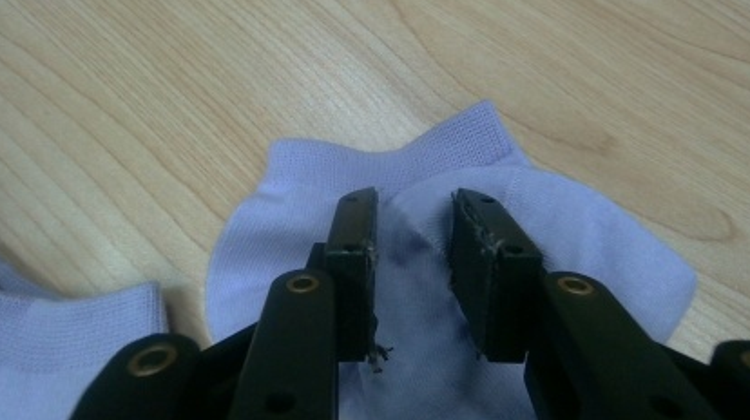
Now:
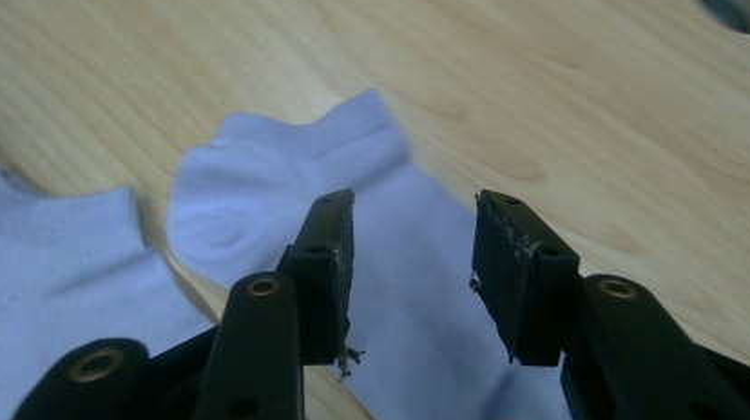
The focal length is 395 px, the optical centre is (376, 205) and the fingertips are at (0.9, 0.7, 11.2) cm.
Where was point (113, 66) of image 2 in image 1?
[127, 98]
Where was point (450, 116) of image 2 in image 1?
[590, 149]
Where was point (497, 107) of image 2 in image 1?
[656, 132]
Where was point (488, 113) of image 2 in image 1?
[644, 141]
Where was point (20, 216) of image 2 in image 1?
[8, 328]
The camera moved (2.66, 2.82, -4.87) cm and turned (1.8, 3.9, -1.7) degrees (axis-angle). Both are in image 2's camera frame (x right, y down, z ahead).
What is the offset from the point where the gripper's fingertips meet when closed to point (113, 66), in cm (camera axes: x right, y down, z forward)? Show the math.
Match in image 1: (127, 98)
Lens distortion: small
With the camera's turn undone = (127, 98) rotated by (-1.8, -3.9, 1.7) degrees = (93, 99)
Shift in y = 99 − 66 = 33 px
Pixels from centre = 99 − 205 = -106 px
Depth = (focal length × move down − pixels from centre × move ahead) ÷ shift = (395 × 2.82 − (-106) × (-4.87)) ÷ 33 = (1113.9 − 516.22) ÷ 33 = 597.68 ÷ 33 = 18.1 cm
Right of the camera ≈ -12.2 cm
Down from the camera ≈ -6.5 cm
Offset = (right, down, depth) − fingertips = (-12.2, -6.5, 18.1) − (0.9, 0.7, 11.2) = (-13.1, -7.2, 6.9) cm
Would the fingertips close on that exact spot? no
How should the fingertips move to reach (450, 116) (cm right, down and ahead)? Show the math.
Match in image 1: (590, 149)
Lens distortion: small
With the camera's turn undone = (590, 149) rotated by (-1.8, -3.9, 1.7) degrees = (557, 169)
Shift in x = 557 − 450 = 107 px
Pixels from centre = 557 − 376 = 181 px
Depth = (focal length × move right − pixels from centre × move ahead) ÷ shift = (395 × 2.66 − 181 × (-4.87)) ÷ 107 = (1050.7 − (-881.47)) ÷ 107 = 1932.17 ÷ 107 = 18.1 cm
Right of the camera = (x − centre x) × depth ÷ focal length = (450 − 376) × 18.1 ÷ 395 = 3.4 cm
Down from the camera = (y − centre y) × depth ÷ focal length = (116 − 205) × 18.1 ÷ 395 = -4.1 cm
Offset = (right, down, depth) − fingertips = (3.4, -4.1, 18.1) − (0.9, 0.7, 11.2) = (2.5, -4.8, 6.9) cm
Would the fingertips close on that exact spot? no
